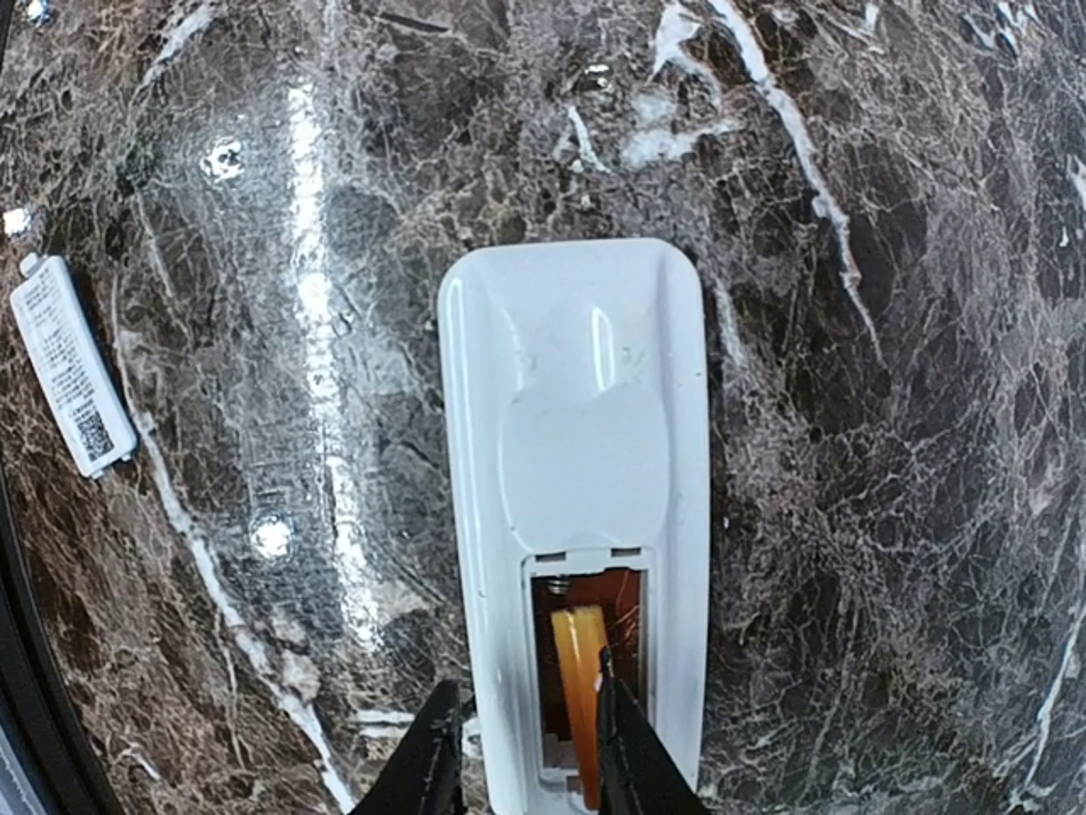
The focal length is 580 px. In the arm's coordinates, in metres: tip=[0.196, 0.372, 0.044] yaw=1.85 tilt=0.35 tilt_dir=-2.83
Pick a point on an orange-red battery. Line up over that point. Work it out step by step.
Orange-red battery: pixel (579, 680)
Going straight down, the gripper lands at: (530, 673)
Error right in the picture ≈ 0.009 m
Error up in the picture ≈ 0.002 m
Picture right, in the arm's axes = (cos(yaw), sin(yaw)) = (cos(1.85), sin(1.85)) = (-0.276, 0.961)
Picture up, in the arm's axes = (-sin(yaw), cos(yaw)) = (-0.961, -0.276)
Move = error right × picture right + error up × picture up = 0.009 × (-0.276, 0.961) + 0.002 × (-0.961, -0.276) = (-0.004, 0.008) m
New position = tip + move = (0.196, 0.372) + (-0.004, 0.008) = (0.192, 0.380) m
Length of the move = √((-0.004)² + 0.008²) = 0.009 m
Already lined up (within 0.02 m)? 0.009 < 0.02, so yes
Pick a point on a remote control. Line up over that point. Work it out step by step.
Remote control: pixel (579, 444)
Going straight down, the gripper lands at: (530, 673)
Error right in the picture ≈ 0.009 m
Error up in the picture ≈ 0.045 m
Picture right, in the arm's axes = (cos(yaw), sin(yaw)) = (cos(1.85), sin(1.85)) = (-0.276, 0.961)
Picture up, in the arm's axes = (-sin(yaw), cos(yaw)) = (-0.961, -0.276)
Move = error right × picture right + error up × picture up = 0.009 × (-0.276, 0.961) + 0.045 × (-0.961, -0.276) = (-0.046, -0.004) m
New position = tip + move = (0.196, 0.372) + (-0.046, -0.004) = (0.150, 0.368) m
Length of the move = √((-0.046)² + (-0.004)²) = 0.046 m
Already lined up (within 0.02 m)? 0.046 ≥ 0.02, so no
